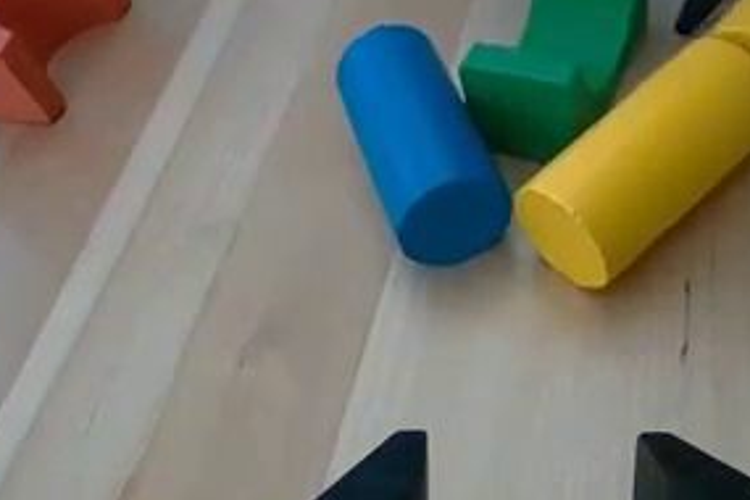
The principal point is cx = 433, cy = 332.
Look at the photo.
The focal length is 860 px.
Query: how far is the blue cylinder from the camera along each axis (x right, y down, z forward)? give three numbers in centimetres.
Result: (0.0, -3.6, 19.4)
